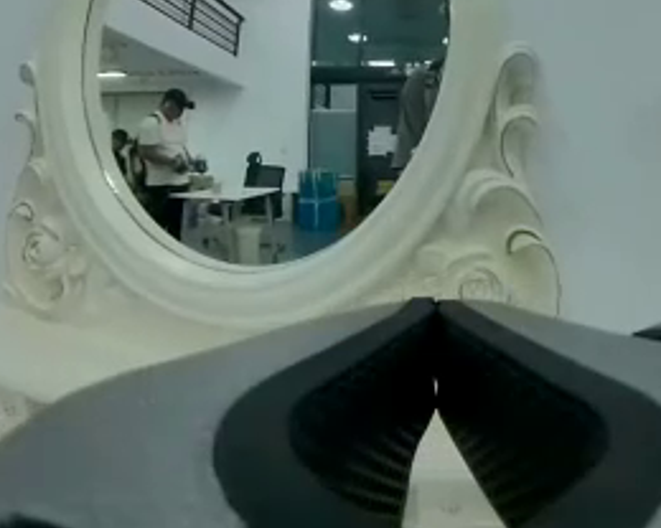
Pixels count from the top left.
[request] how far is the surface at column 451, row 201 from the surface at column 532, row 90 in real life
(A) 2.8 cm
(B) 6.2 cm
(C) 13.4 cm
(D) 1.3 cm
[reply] (C)
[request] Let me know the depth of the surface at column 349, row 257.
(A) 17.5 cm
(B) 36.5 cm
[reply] (B)
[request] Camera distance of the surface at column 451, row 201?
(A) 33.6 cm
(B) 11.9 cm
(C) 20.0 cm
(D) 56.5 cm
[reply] (A)
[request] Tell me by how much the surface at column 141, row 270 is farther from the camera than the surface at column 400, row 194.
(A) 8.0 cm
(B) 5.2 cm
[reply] (A)
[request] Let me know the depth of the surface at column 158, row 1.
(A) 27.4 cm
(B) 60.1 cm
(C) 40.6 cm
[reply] (C)
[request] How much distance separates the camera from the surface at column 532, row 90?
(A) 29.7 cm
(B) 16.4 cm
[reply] (A)
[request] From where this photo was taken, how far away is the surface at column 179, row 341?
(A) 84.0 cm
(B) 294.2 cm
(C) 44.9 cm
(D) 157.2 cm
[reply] (C)
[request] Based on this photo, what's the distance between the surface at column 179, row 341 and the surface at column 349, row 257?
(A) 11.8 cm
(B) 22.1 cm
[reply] (B)
